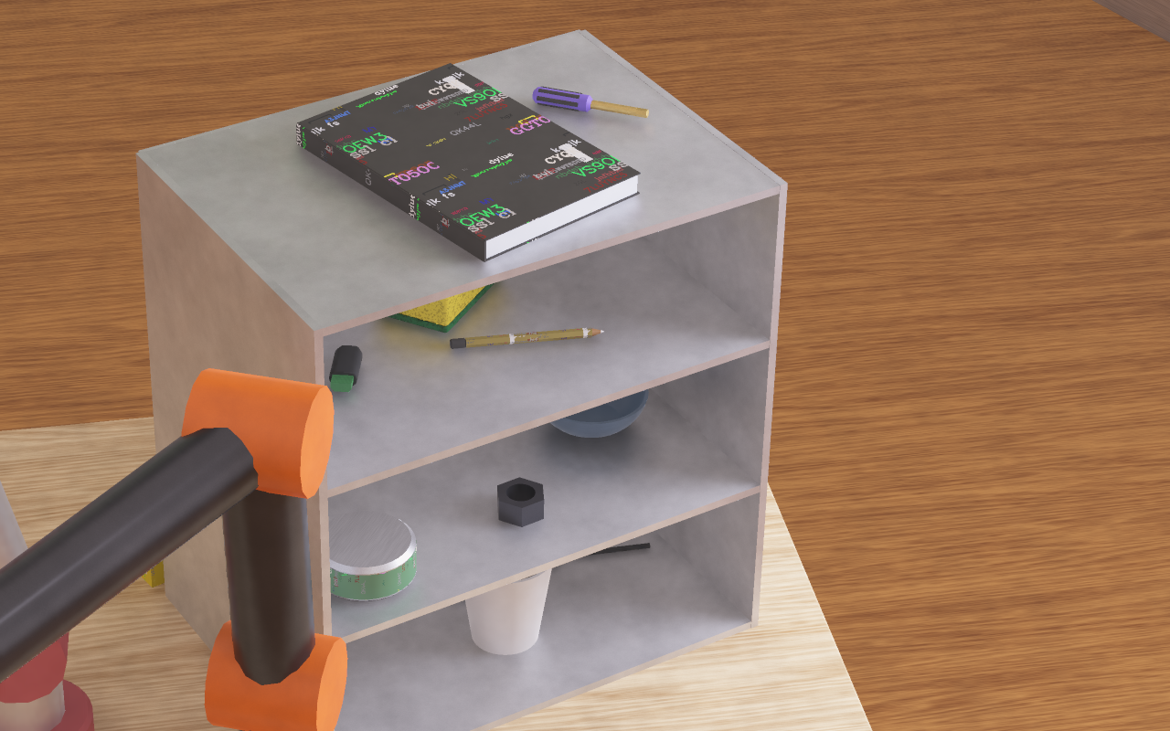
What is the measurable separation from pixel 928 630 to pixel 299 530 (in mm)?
1754

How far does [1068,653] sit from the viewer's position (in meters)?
3.92

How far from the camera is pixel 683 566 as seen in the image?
9.306ft

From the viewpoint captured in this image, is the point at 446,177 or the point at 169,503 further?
the point at 446,177

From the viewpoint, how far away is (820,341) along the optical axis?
4.50 m

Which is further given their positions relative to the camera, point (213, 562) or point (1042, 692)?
point (1042, 692)

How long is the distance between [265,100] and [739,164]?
2.60 meters

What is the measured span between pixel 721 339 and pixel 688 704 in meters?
0.33

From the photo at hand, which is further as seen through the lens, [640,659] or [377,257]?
[640,659]

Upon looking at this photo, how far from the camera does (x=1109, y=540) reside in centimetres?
411.8

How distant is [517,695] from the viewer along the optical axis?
105.47 inches

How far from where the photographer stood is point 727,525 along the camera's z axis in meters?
2.76

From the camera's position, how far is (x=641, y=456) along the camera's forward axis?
2.72 metres

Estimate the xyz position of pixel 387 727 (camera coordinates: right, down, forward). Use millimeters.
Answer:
(-168, 307, 2640)

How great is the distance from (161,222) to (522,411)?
33.3 centimetres

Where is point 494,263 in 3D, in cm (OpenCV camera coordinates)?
(-7.0, -7.9, 241.3)

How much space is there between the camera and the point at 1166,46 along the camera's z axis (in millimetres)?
5286

